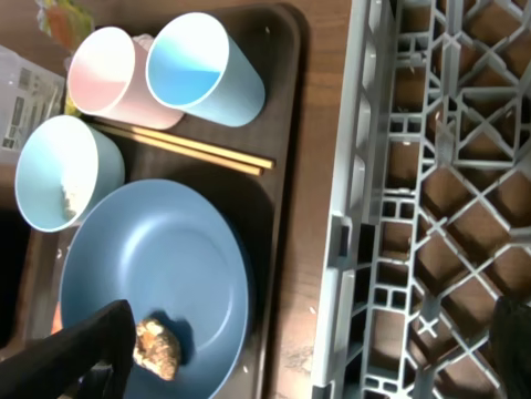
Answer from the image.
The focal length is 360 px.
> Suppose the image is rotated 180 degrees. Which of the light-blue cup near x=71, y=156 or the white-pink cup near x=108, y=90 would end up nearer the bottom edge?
The white-pink cup.
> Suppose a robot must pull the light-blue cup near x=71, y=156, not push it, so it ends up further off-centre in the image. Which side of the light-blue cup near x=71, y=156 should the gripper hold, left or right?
Left.
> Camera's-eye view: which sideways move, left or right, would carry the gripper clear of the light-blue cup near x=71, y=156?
Right.
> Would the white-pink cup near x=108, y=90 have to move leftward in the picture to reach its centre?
No.
